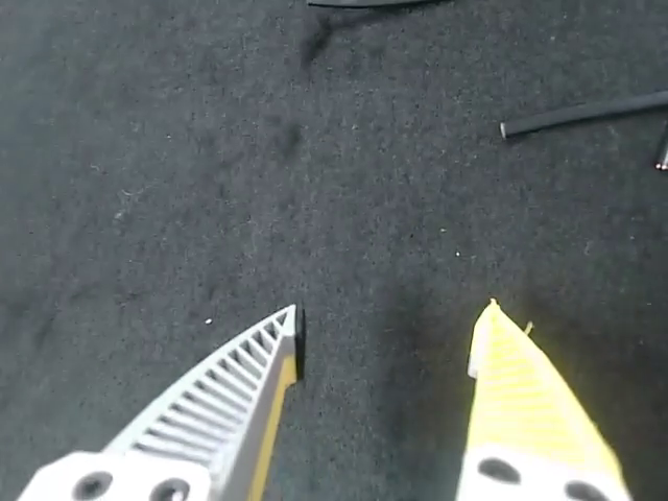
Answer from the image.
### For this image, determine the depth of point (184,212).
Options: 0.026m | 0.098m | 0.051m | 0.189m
0.189m

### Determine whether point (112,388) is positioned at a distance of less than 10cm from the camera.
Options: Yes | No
No

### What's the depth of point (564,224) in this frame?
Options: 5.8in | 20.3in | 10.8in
5.8in

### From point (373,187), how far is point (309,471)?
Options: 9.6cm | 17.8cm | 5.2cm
9.6cm

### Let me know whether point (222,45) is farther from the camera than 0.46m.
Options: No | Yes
No

